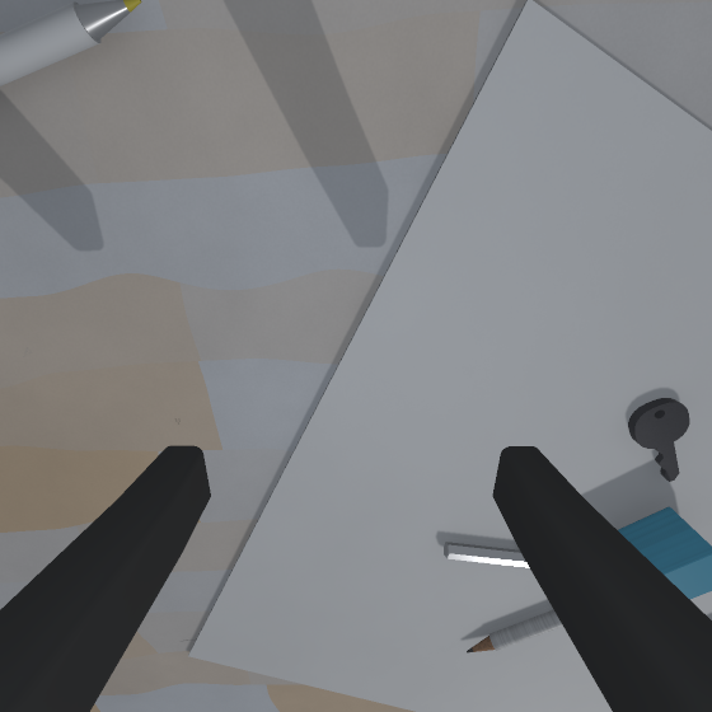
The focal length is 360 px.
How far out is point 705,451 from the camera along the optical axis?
151 millimetres

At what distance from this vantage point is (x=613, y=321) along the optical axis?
12.8cm

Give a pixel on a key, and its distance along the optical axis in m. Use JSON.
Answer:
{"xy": [660, 431], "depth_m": 0.142}

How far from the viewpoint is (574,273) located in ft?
0.396

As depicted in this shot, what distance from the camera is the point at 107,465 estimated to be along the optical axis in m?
0.150

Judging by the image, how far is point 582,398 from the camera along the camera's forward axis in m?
0.140

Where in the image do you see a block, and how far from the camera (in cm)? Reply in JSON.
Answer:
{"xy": [674, 551], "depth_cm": 14.9}

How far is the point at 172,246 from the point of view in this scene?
11.6cm

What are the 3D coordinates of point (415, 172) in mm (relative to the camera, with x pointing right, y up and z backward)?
(18, 56, -110)

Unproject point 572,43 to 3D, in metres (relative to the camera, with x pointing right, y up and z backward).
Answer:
(0.058, 0.083, -0.097)

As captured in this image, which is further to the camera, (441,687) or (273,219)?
(441,687)

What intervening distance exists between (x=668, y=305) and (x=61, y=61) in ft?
0.654

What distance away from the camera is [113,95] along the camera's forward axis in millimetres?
100

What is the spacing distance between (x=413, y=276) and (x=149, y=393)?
107mm

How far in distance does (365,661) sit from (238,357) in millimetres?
192

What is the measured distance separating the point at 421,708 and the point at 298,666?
8.8 centimetres

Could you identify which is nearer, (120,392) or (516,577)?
(120,392)

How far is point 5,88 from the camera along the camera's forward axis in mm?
99
